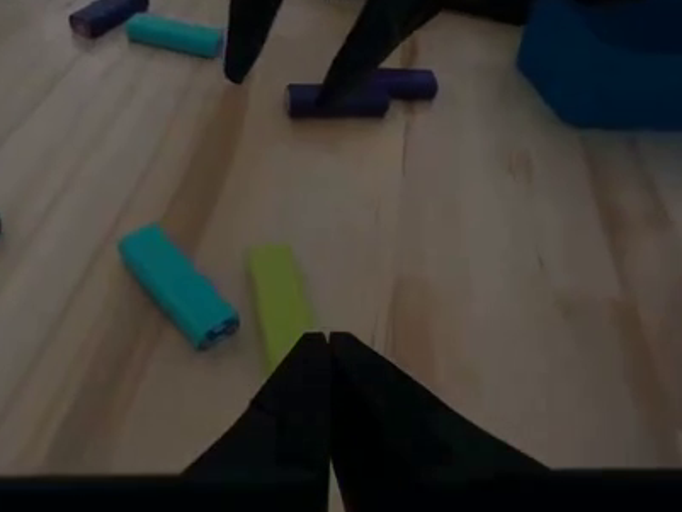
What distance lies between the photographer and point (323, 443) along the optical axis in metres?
0.064

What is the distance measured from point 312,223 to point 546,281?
5.56 inches

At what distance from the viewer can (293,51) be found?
0.467 metres

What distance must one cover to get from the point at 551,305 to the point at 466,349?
0.219 feet

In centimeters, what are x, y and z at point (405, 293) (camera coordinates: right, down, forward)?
(3.4, 2.1, 30.9)

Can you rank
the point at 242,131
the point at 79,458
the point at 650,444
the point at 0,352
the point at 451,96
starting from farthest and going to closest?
the point at 451,96 → the point at 242,131 → the point at 650,444 → the point at 0,352 → the point at 79,458

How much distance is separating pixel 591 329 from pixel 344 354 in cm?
26.1

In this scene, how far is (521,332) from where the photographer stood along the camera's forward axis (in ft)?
1.002

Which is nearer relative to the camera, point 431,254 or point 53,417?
point 53,417

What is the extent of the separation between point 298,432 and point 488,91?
1.512ft

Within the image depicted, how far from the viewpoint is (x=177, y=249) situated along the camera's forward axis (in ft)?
0.920

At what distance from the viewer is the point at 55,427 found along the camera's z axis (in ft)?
0.719

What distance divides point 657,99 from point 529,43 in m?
0.110

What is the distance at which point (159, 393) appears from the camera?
24.0 cm

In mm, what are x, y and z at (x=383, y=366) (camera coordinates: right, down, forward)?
(7, 18, 89)

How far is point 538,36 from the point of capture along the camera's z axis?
0.480 meters

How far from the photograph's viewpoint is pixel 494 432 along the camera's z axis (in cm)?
26.1

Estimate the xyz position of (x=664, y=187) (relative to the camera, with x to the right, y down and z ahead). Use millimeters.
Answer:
(231, -49, 424)

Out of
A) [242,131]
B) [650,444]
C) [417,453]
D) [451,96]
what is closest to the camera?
[417,453]

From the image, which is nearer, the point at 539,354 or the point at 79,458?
the point at 79,458

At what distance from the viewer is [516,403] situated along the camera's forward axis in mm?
274

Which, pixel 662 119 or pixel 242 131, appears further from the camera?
pixel 662 119

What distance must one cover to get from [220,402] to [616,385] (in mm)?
200
